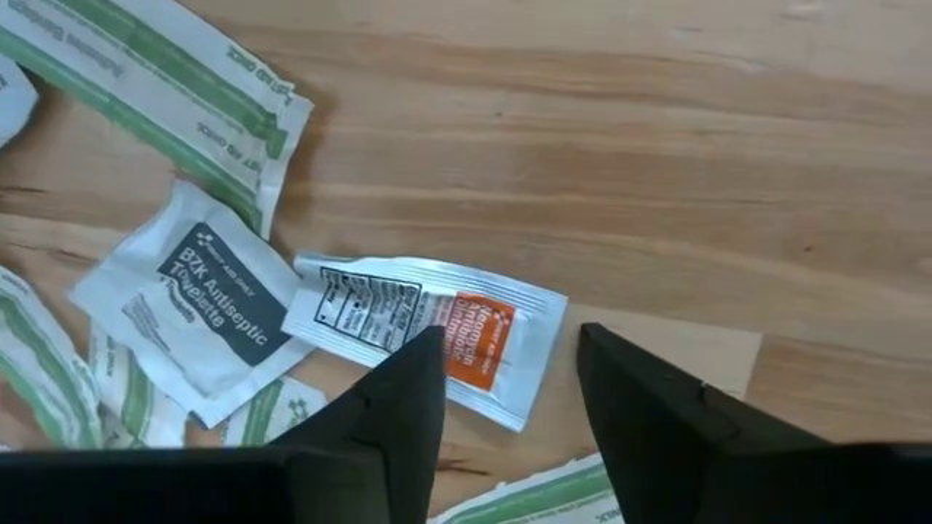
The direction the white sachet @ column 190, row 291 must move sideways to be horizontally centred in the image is right.
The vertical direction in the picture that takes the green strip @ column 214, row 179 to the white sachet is down.
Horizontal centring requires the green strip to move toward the right.
